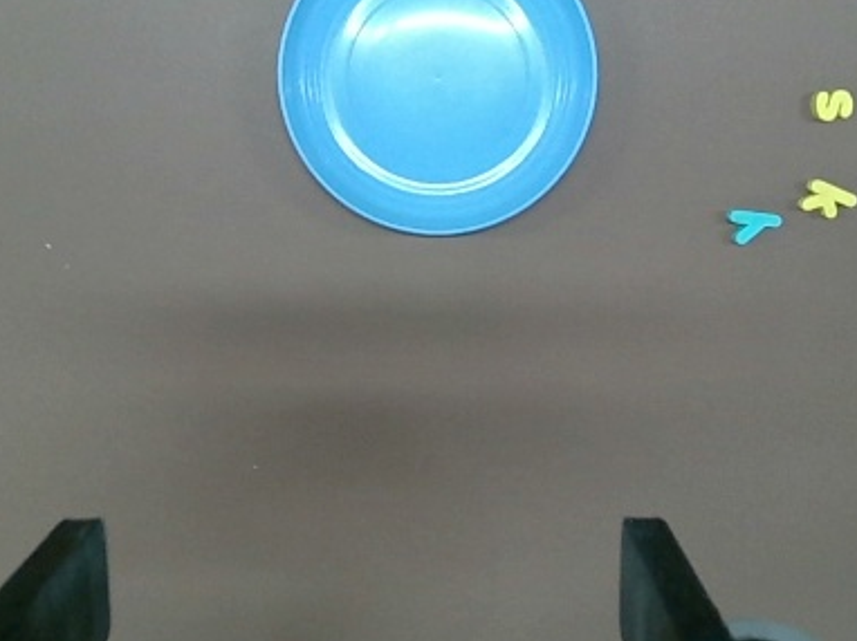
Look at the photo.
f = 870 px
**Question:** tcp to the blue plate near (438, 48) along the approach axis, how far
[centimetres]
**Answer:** 40.1 cm.

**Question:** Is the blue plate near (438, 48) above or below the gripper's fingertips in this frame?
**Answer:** Above.

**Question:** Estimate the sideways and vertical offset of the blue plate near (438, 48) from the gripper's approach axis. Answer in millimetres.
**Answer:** 20 mm to the right, 130 mm up.

